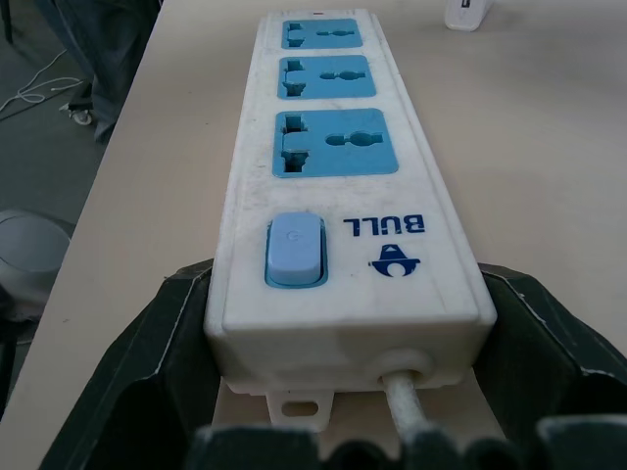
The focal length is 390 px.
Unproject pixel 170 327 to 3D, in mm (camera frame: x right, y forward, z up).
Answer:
(-23, 65, -16)

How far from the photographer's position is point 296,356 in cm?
7.4

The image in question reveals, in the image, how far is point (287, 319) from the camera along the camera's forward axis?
0.07m

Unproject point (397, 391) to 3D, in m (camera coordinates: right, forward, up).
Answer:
(0.017, 0.076, -0.031)

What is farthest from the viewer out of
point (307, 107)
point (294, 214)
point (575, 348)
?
point (307, 107)

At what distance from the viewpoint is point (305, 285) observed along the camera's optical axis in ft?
0.24

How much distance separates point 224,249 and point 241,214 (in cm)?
1.0

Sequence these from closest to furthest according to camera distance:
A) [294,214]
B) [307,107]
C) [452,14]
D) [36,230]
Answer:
[294,214]
[307,107]
[452,14]
[36,230]

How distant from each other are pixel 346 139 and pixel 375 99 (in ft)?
0.08

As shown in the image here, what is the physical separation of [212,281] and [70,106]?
4.550 feet

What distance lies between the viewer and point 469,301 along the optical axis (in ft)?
0.23

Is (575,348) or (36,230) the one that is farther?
(36,230)

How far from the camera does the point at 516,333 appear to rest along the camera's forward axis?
0.222 ft

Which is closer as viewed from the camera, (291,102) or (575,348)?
(575,348)

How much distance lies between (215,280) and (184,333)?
0.01m

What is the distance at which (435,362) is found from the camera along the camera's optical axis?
0.08 metres

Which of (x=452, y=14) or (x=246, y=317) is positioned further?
(x=452, y=14)

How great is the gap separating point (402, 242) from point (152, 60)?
0.756 feet

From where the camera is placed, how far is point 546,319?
0.06 meters

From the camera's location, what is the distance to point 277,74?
13.5cm

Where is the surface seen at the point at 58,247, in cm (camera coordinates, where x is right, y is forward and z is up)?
(-22.3, 33.9, -1.1)

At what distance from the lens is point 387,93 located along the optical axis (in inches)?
4.92

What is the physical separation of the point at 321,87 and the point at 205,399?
0.10 m
